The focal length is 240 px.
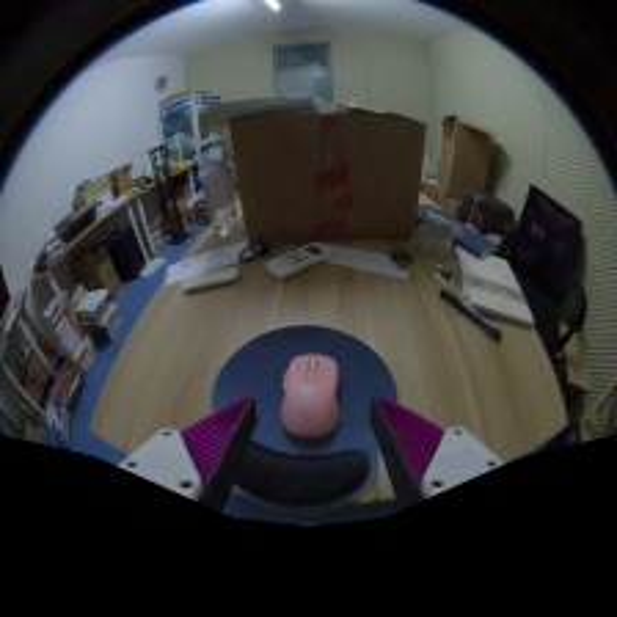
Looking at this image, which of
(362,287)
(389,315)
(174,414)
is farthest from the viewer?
(362,287)

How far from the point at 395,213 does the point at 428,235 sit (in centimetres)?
9.4

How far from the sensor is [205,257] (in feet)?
1.787

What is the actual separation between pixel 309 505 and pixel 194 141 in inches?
148.21

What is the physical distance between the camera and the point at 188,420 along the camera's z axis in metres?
0.252

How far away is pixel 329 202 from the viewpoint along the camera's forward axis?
488mm

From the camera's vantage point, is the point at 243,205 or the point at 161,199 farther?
the point at 161,199

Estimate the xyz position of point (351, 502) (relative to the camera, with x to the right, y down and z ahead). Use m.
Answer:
(0.042, 0.196, 0.178)

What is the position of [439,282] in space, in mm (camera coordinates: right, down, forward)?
(262, -51, 433)

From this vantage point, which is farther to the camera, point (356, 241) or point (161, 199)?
point (161, 199)

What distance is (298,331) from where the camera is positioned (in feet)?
1.153

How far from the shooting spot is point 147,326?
1.243 feet

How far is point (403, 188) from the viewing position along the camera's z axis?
1.534 feet

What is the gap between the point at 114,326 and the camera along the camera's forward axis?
1.264 meters

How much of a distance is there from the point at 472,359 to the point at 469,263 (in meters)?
0.272

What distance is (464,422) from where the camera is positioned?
0.228 m

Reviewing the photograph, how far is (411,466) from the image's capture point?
2.93 inches

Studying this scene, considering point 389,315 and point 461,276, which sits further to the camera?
point 461,276

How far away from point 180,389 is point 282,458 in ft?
0.560

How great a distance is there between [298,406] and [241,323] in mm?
190

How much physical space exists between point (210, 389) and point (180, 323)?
0.512ft

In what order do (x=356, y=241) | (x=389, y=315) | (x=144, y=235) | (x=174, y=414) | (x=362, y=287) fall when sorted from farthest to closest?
(x=144, y=235) → (x=356, y=241) → (x=362, y=287) → (x=389, y=315) → (x=174, y=414)

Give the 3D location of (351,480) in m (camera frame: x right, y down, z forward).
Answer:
(0.042, 0.172, 0.191)
